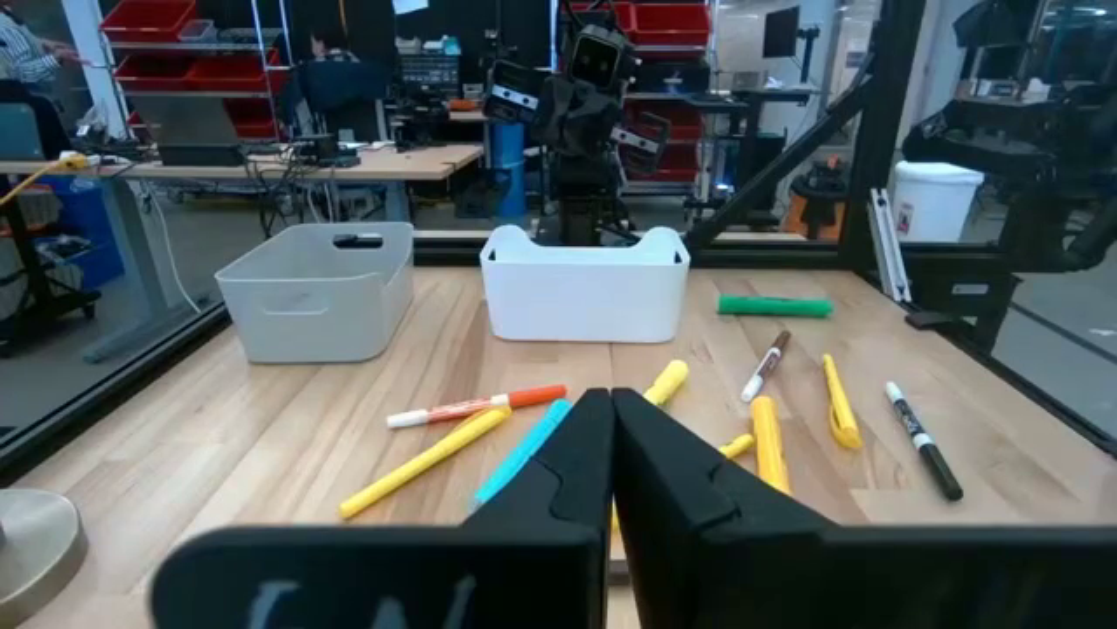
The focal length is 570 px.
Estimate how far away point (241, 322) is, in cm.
48.4
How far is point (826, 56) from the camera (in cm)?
413.9
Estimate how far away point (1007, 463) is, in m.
0.374
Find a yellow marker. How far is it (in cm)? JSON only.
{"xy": [486, 420], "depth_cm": 40.7}
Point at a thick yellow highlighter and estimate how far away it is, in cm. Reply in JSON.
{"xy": [765, 421], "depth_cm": 39.2}
